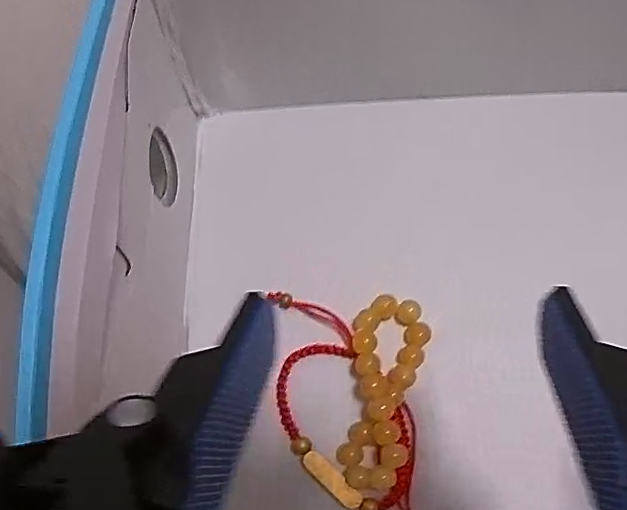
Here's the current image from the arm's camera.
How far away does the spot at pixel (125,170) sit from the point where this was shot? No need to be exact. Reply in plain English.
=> Along the camera's viewing axis, the spot at pixel (125,170) is 19 cm out.
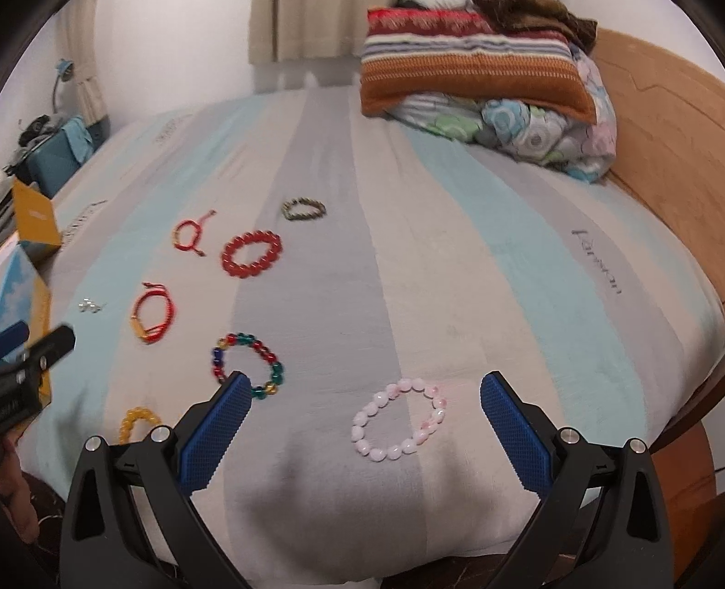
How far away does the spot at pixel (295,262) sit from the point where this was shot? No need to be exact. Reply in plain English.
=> Along the camera's viewing axis, the spot at pixel (295,262) is 31 cm out.
